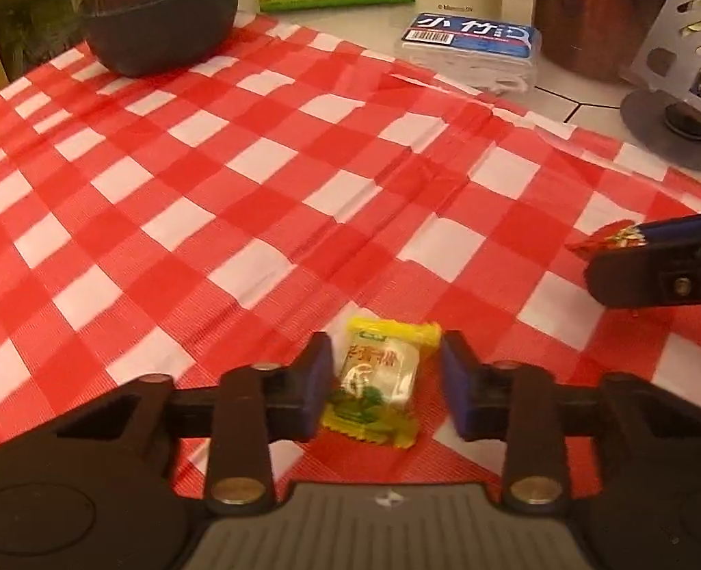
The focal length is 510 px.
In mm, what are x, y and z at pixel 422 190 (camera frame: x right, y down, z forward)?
(33, -43, 227)

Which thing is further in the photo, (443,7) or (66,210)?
(443,7)

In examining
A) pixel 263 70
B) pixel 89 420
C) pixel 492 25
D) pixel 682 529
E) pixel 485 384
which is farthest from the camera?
pixel 263 70

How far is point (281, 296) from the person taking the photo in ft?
0.64

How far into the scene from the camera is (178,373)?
0.18 meters

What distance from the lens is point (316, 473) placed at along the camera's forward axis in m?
0.15

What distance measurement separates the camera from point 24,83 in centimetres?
35.9

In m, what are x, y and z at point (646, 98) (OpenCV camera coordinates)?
(0.192, -0.117, 0.274)

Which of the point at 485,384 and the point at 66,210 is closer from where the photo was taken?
the point at 485,384

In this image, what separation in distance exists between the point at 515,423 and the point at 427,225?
0.467ft

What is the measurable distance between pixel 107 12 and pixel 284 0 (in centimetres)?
16.2

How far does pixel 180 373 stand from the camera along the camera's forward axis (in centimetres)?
17.8

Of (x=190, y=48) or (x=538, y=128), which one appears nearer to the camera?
(x=538, y=128)

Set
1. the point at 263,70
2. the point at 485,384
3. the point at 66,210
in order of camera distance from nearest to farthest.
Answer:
the point at 485,384, the point at 66,210, the point at 263,70

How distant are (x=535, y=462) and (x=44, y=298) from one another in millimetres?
217

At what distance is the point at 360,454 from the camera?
15.6 centimetres

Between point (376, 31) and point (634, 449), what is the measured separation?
360mm

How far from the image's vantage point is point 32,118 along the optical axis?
12.33 inches

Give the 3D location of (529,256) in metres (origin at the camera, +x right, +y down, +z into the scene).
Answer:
(0.073, -0.011, 0.200)

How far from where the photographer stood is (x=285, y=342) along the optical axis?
18.3 centimetres

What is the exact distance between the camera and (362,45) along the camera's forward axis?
1.105ft

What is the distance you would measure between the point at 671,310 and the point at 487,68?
0.568ft

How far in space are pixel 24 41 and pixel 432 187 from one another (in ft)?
3.63
